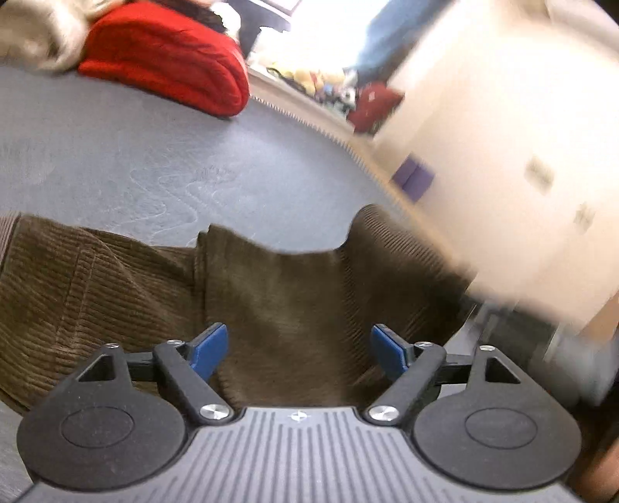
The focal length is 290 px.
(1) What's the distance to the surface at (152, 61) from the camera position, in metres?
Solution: 0.597 metres.
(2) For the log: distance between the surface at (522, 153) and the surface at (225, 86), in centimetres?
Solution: 149.9 centimetres.
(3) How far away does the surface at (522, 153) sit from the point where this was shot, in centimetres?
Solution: 116.0 centimetres.
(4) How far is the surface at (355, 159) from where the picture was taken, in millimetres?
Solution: 1587 millimetres.
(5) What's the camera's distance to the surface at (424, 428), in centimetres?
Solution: 5.2 centimetres.
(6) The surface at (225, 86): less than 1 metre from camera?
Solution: Yes.
